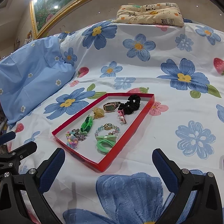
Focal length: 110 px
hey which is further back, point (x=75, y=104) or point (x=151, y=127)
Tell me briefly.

Out of point (x=75, y=104) and point (x=151, y=127), the one further from the camera is point (x=75, y=104).

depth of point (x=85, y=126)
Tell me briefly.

The distance between the lens and point (x=85, y=126) is 31.3 centimeters.

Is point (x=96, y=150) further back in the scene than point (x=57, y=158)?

yes

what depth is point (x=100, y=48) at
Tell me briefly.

Point (x=100, y=48) lies at roughly 60.3 centimeters from the camera.

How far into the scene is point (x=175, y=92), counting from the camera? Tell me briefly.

Point (x=175, y=92) sits 35.1 centimeters from the camera.

